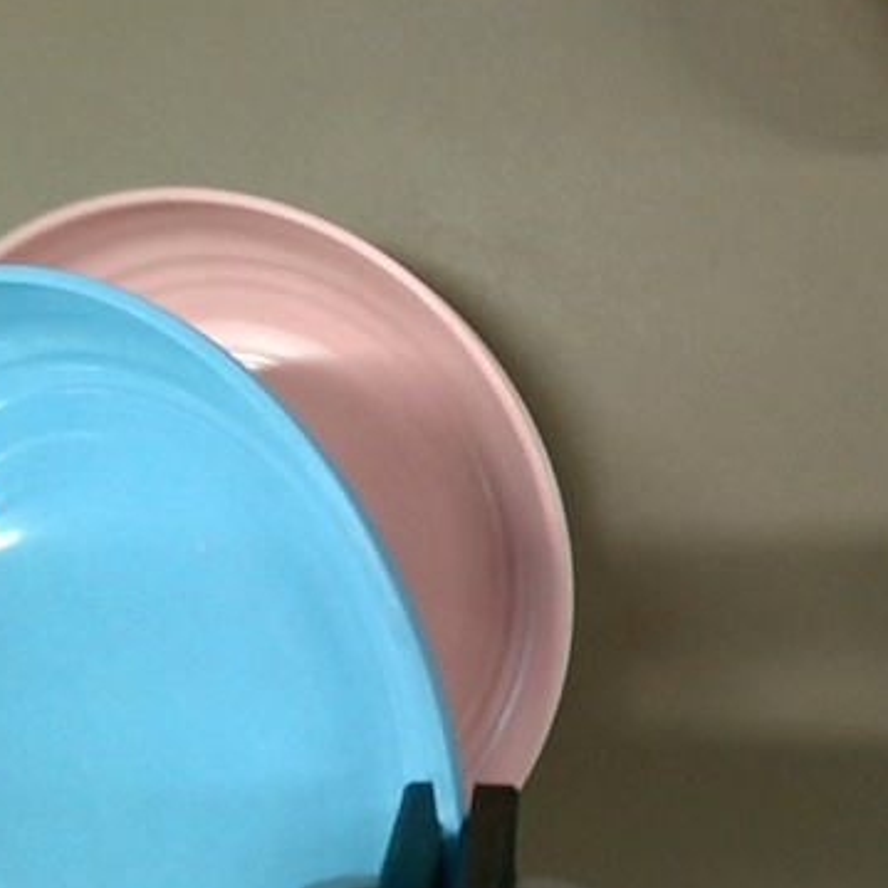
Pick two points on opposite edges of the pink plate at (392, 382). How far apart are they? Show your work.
True span ~ 15.7 cm
Edge pixels: (123, 192), (565, 656)
Span in pixels = sqrt((565 - 123)**2 + (656 - 192)**2) = 641 px
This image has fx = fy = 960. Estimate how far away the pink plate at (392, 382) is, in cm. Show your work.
Depth = focal length * true span / span in pixels = 960 * 15.7 / 641 = 23.5 cm
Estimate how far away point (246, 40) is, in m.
0.266
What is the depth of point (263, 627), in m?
0.181
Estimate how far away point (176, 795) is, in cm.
18.9
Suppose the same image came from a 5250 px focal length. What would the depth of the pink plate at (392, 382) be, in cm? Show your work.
Depth = focal length * true span / span in pixels = 5250 * 15.7 / 641 = 128.6 cm
